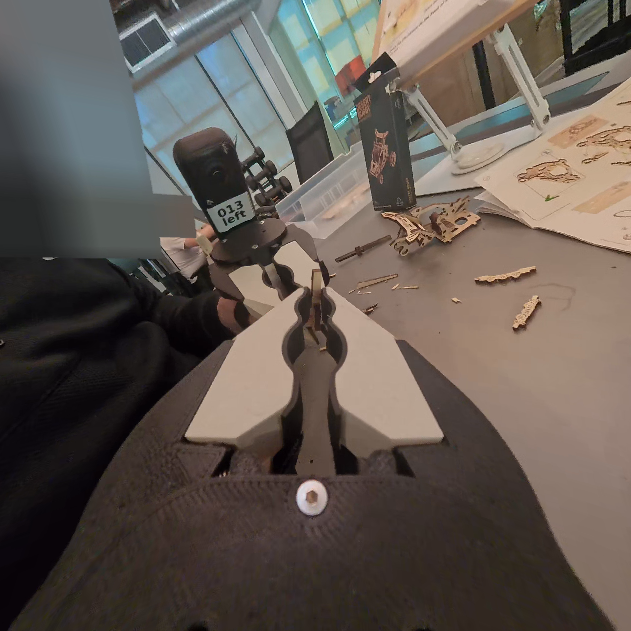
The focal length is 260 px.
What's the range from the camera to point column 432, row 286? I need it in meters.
0.27 metres
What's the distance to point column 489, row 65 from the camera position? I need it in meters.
2.63 metres
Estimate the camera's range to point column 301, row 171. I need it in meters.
1.88 metres
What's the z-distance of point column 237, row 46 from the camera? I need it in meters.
4.23 metres
